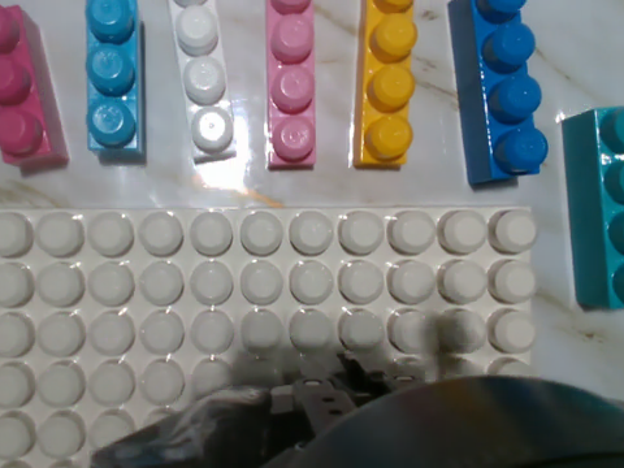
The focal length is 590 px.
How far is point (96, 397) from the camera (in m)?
0.37
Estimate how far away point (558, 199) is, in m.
0.41
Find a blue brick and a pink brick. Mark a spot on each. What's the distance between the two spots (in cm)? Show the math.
Blue brick: at (501, 95), depth: about 35.6 cm
Pink brick: at (14, 79), depth: about 35.0 cm
Difference across the image: about 29.1 cm
Depth difference = 35.6 - 35.0 = 0.6 cm
Straight-line distance = sqrt(difference across the image^2 + depth difference^2) = sqrt(29.1^2 + 0.6^2) = 29.1 cm
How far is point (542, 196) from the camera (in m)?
0.41
